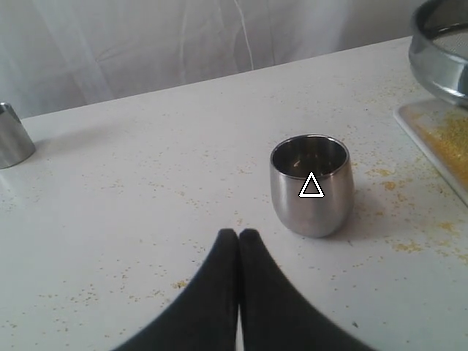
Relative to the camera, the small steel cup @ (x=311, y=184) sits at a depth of 0.282 m.
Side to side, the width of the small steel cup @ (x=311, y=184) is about 0.069 m.
